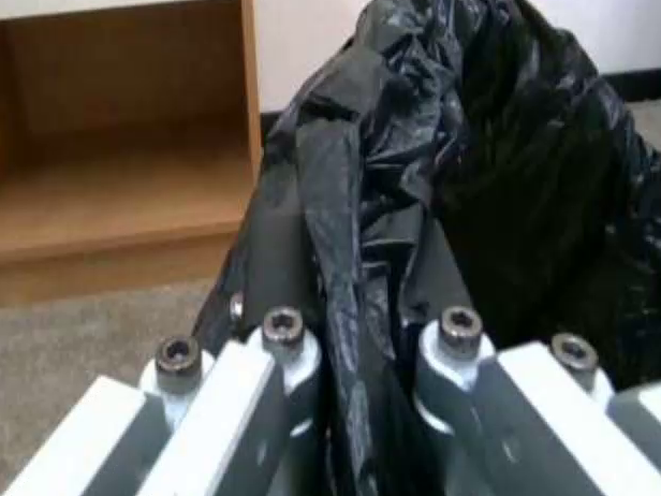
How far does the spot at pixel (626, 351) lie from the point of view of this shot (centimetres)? It's 23.6 centimetres away.
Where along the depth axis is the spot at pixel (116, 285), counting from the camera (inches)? The spot at pixel (116, 285) sits about 26.1 inches away.
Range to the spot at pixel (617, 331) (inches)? Depth: 9.5 inches.
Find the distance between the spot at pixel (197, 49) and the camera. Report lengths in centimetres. Roughly 84.9 centimetres.
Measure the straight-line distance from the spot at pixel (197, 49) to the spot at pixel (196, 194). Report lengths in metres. approx 0.252 metres
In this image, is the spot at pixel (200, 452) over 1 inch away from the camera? yes
